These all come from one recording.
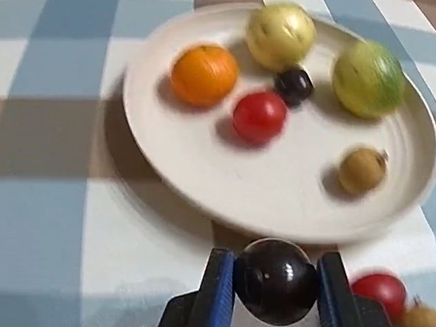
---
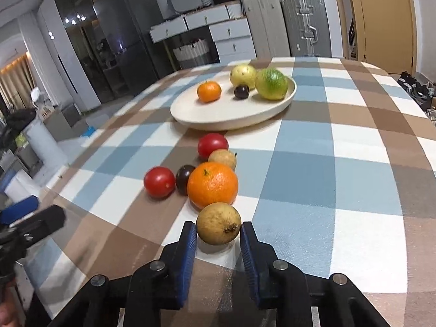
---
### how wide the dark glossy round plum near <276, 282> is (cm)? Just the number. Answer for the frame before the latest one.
2.6

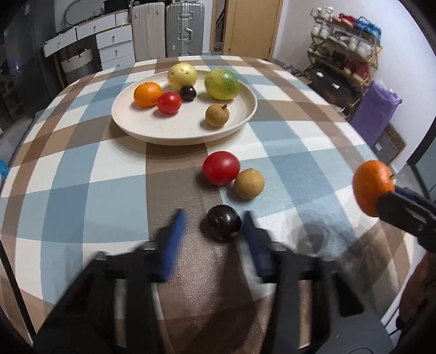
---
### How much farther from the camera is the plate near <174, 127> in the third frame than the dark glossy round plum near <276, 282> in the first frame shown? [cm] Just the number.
8.3

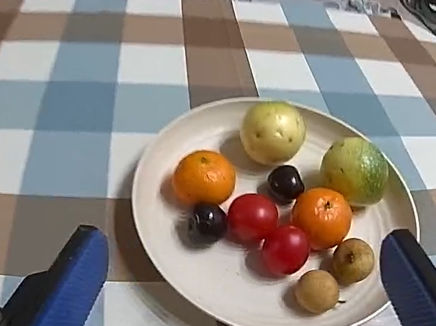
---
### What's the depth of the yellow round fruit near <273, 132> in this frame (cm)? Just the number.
29.7

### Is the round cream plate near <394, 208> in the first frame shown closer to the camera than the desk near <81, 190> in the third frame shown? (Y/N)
N

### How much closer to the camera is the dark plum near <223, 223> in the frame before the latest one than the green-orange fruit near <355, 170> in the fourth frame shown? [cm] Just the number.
17.3

